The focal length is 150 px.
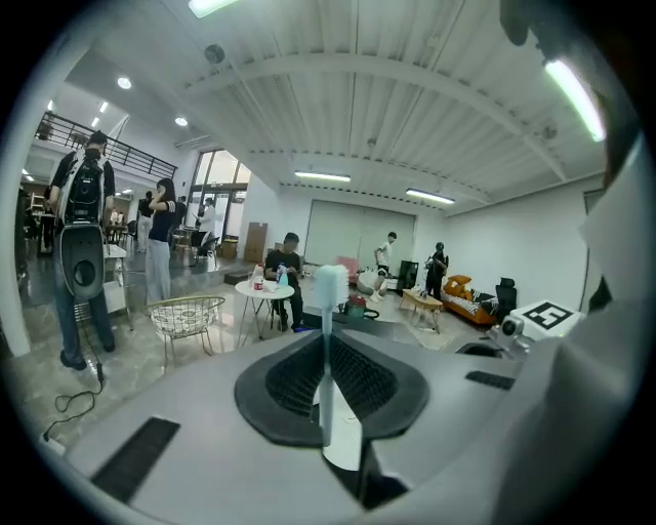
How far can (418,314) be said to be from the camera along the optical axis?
9.271 ft

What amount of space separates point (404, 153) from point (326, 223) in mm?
3006

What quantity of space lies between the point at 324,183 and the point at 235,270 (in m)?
3.265

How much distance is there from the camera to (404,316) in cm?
269.9

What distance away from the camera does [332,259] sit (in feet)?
15.822

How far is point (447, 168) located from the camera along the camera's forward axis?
2.156m

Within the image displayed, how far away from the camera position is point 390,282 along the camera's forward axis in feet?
14.747

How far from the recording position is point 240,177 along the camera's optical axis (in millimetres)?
4448

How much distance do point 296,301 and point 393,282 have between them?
374.3 centimetres

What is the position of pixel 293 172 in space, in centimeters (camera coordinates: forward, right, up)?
(360.9, -82.8, 217.2)

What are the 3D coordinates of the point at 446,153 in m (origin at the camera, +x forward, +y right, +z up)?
(1.793, 1.896, 1.654)

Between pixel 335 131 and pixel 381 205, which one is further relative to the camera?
pixel 381 205

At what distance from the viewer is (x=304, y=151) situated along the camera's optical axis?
258.9 centimetres

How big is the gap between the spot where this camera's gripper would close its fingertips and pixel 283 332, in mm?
1954

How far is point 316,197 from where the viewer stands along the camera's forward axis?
15.090 ft

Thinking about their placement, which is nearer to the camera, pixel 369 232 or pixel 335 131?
pixel 335 131

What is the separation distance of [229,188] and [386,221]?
5.345m

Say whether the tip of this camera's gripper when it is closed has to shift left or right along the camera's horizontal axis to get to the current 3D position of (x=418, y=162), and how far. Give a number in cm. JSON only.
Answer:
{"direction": "right", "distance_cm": 164.5}

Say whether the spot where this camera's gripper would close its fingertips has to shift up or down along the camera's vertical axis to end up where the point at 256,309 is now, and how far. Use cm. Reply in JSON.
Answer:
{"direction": "down", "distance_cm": 73.0}

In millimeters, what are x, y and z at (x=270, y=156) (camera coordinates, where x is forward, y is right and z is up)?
(2838, -1191, 2161)

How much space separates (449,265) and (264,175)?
582.5cm

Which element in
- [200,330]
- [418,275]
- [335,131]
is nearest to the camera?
[200,330]

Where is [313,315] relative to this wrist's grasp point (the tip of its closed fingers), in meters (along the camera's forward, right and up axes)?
(0.210, -0.036, -0.070)

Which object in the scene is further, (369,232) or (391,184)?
(369,232)

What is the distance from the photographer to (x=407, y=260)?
4.259 meters

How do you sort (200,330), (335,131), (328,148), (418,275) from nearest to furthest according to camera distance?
(200,330) → (335,131) → (328,148) → (418,275)

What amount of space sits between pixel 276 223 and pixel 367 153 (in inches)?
131.47
